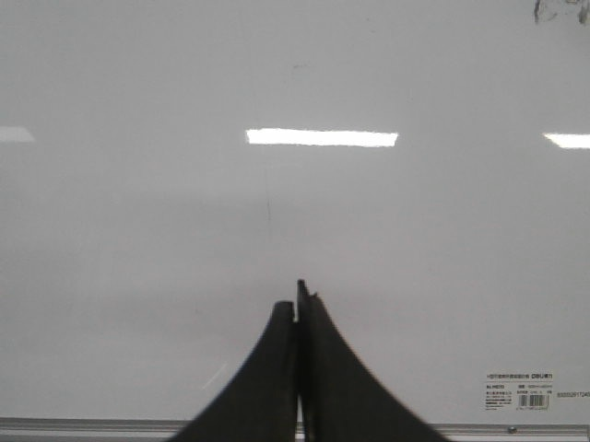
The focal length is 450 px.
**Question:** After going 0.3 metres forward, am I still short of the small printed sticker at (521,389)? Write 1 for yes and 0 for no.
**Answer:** 0

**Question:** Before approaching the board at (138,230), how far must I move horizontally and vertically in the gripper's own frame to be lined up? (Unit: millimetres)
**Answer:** left by 110 millimetres and down by 52 millimetres

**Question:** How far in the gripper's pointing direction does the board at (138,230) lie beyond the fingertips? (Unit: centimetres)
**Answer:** roughly 18.9 centimetres

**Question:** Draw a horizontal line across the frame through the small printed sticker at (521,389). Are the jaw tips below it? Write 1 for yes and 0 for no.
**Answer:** 0

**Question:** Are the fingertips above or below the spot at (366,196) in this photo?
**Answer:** below

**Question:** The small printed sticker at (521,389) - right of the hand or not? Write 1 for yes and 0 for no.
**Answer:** 1

